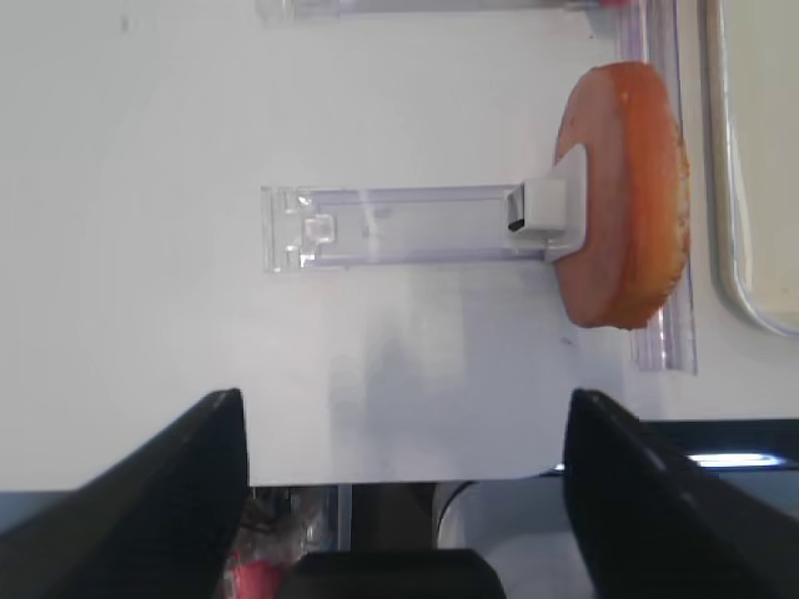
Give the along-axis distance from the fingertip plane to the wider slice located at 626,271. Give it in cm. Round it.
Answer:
7
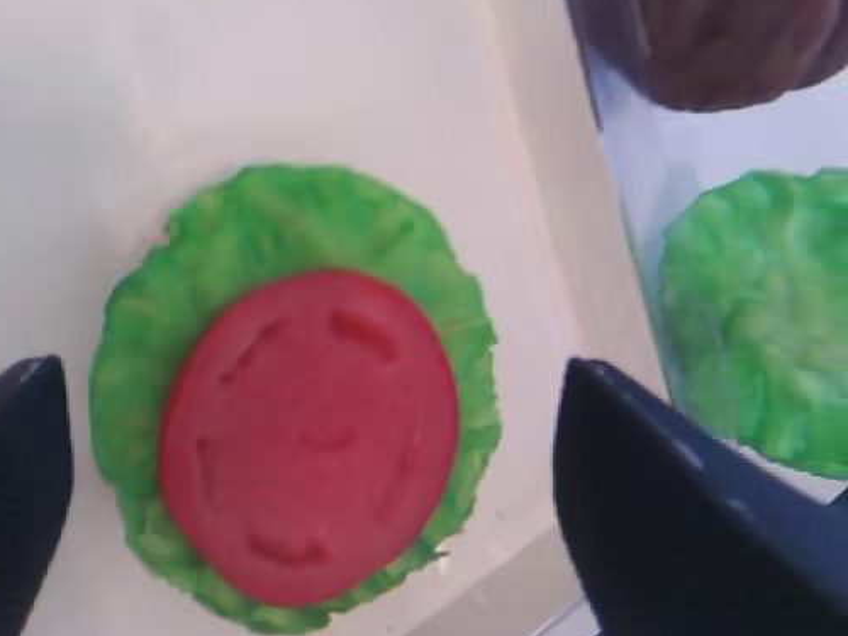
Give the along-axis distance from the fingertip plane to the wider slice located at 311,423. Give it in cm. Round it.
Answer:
6
